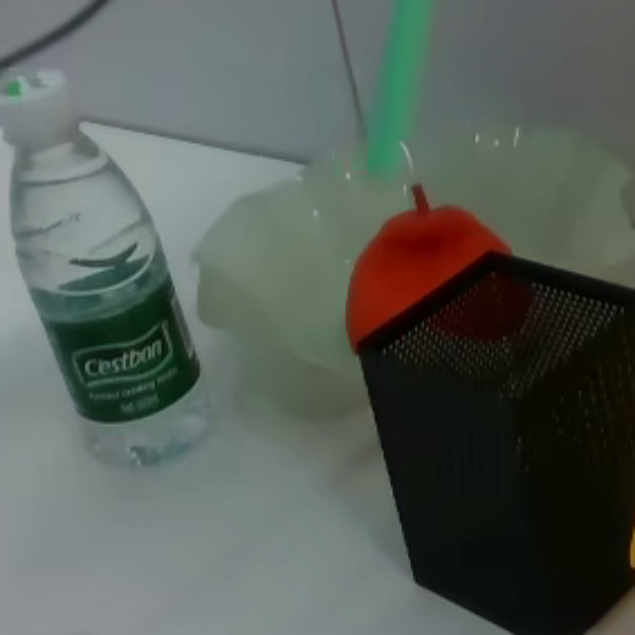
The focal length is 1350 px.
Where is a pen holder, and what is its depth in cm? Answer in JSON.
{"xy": [517, 454], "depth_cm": 42.5}
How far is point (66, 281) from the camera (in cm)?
56.9
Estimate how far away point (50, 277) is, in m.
0.57
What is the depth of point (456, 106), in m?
0.76
